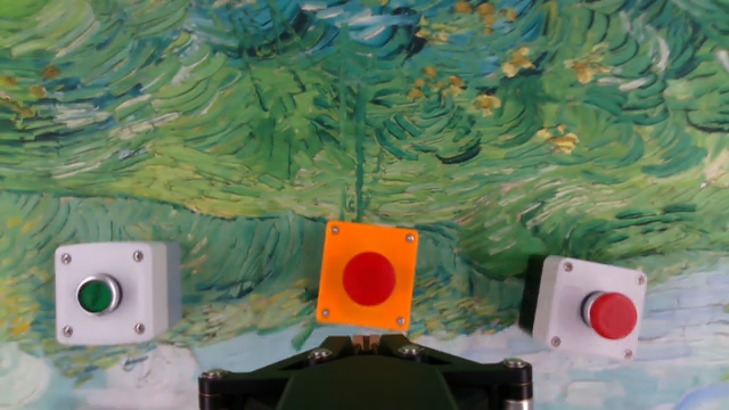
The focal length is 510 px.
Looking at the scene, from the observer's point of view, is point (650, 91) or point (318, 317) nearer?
point (318, 317)

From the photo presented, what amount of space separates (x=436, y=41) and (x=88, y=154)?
32.6 cm

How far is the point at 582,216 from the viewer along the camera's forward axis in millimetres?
472

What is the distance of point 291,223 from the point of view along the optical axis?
46.0cm

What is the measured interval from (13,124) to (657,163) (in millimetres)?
579

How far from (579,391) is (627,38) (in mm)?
327

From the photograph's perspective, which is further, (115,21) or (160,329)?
(115,21)

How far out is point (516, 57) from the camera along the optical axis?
0.473 m

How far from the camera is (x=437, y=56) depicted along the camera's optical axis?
0.470 meters

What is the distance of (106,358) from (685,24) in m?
0.605

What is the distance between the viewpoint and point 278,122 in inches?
18.09

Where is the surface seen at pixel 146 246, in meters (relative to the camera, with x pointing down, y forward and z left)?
(0.026, 0.385, 0.166)

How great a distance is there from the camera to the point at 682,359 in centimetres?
47.2

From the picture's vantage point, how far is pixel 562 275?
15.79 inches

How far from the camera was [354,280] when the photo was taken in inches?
14.82

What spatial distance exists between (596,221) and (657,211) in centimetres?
5.9

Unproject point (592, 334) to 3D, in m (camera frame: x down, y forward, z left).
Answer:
(0.094, 0.400, -0.173)

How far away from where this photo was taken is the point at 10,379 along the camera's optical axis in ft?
1.453

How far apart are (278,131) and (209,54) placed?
0.093 m

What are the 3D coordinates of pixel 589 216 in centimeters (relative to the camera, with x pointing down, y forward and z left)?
(0.4, 47.2, -20.2)

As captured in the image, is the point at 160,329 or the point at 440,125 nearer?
the point at 160,329
